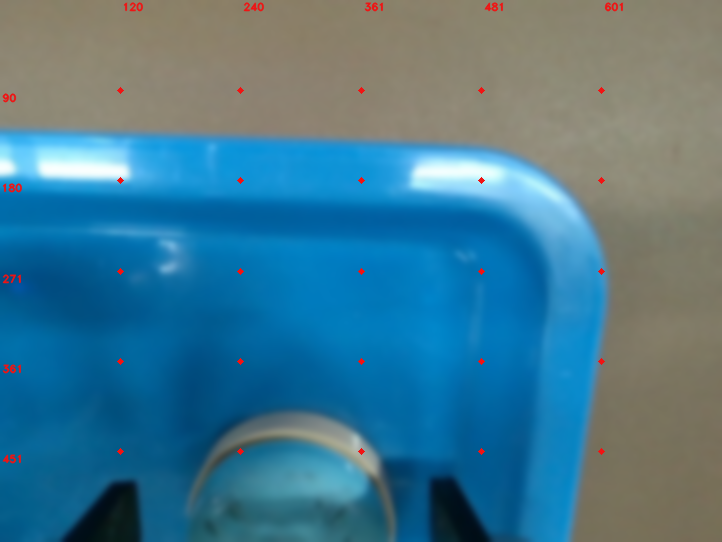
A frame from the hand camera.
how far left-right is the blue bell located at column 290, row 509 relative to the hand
0.4 centimetres to the right.
